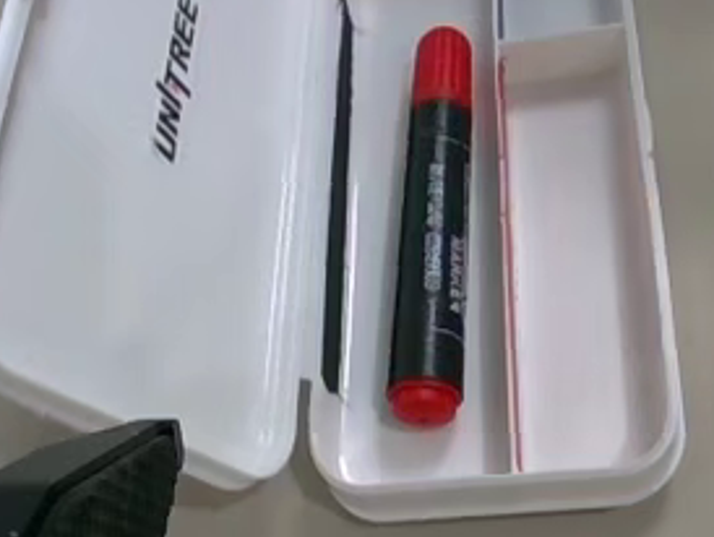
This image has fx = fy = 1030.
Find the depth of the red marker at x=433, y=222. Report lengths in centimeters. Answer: ~26.7 cm.
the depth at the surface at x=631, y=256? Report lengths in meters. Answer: ~0.264 m.
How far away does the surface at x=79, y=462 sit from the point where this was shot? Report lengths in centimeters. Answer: ~8.8 cm.
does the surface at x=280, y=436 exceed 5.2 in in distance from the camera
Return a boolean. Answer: True
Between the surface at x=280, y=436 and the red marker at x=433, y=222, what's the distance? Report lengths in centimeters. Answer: ~6.8 cm.
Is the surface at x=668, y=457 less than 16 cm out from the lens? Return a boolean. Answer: False
